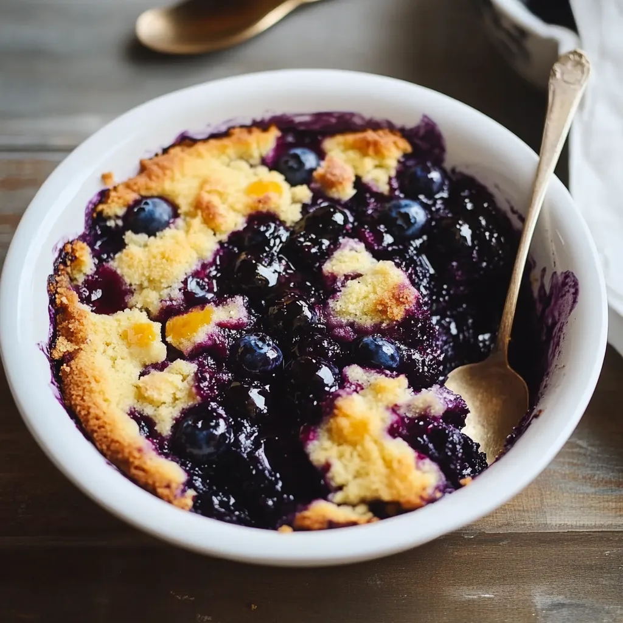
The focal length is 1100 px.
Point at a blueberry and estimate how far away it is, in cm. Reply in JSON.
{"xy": [202, 434], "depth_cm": 31.8}
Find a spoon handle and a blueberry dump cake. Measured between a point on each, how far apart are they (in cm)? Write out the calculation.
Spoon handle: at (547, 159), depth ≈ 35.8 cm
Blueberry dump cake: at (288, 322), depth ≈ 33.6 cm
Gap in the image plane ≈ 9.9 cm
Depth gap = 35.8 - 33.6 = 2.2 cm
Straight-line distance = √(gap in the image plane² + depth gap²) = √(9.9² + 2.2²) = 10.1 cm
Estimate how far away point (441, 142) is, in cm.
38.0
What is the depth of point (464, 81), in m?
0.46
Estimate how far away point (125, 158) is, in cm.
37.3
